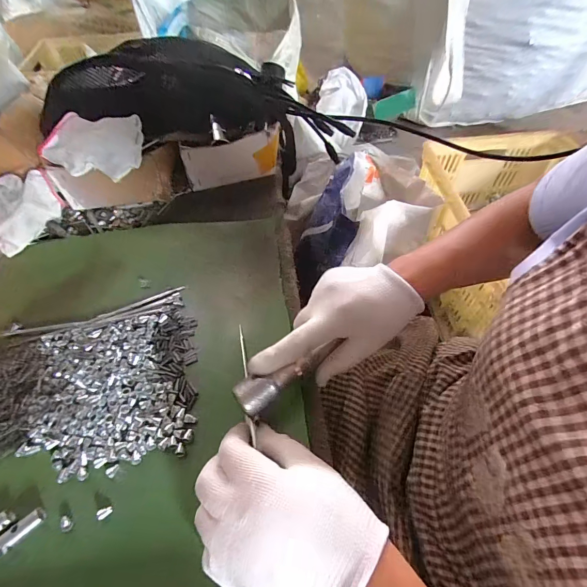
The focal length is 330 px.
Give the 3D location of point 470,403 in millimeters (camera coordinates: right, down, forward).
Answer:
(137, 85, 257)

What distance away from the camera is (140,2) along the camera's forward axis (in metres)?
0.695

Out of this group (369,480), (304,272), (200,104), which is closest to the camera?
(369,480)

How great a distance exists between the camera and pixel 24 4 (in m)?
1.573

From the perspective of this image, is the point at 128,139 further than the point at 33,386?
Yes

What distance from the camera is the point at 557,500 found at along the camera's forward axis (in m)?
0.173

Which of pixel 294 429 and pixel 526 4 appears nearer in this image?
pixel 294 429

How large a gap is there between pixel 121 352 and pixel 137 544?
0.155 metres

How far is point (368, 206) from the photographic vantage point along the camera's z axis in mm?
699

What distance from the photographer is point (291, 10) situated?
2.243 feet

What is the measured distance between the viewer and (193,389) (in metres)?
0.300

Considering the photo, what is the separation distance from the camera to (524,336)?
0.680ft

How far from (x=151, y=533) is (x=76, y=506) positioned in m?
0.062

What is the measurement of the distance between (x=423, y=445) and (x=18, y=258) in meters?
0.498

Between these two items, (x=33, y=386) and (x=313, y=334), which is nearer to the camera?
(x=313, y=334)

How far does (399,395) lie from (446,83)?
1.031 metres

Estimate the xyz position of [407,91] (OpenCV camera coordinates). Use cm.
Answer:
(35.8, -63.3, 104.4)

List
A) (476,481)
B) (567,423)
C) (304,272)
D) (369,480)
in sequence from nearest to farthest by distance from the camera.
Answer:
1. (567,423)
2. (476,481)
3. (369,480)
4. (304,272)

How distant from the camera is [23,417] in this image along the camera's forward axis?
0.932 ft

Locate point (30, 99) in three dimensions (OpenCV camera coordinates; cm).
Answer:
(-32.3, -23.8, 41.0)

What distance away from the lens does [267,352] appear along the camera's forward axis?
0.267 metres

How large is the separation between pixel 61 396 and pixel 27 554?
11.1 centimetres

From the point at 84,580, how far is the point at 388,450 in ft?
0.972
